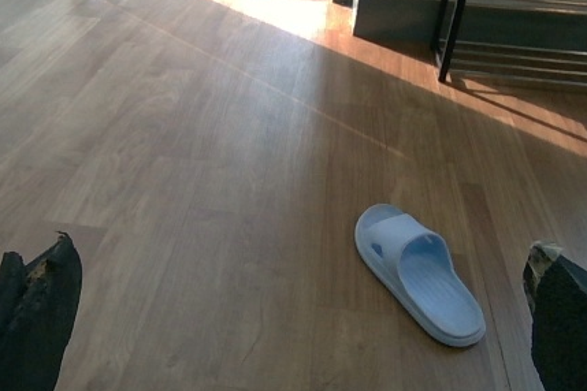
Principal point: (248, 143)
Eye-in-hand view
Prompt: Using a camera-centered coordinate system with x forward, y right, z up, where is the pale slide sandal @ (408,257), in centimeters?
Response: (73.8, 21.6, -15.6)

